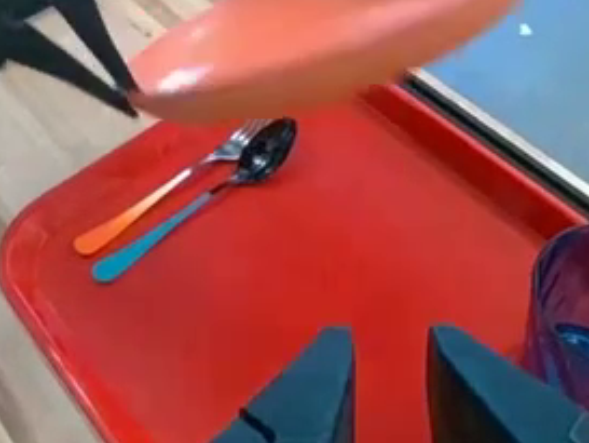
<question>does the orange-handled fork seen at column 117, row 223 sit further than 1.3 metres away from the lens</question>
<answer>No.</answer>
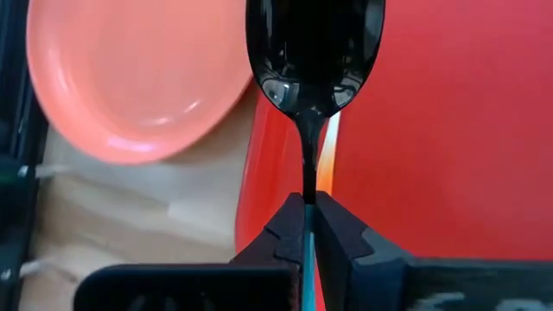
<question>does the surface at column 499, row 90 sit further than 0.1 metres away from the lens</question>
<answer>Yes.</answer>
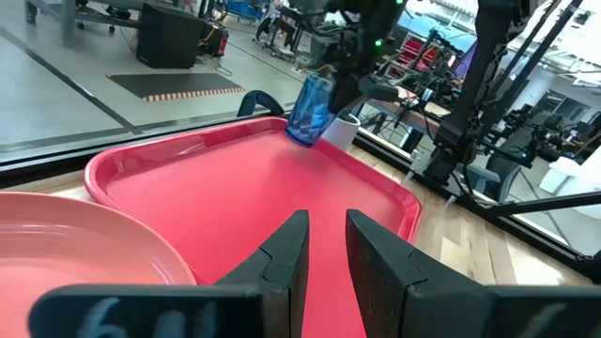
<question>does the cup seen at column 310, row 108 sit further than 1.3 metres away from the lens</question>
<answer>No.</answer>
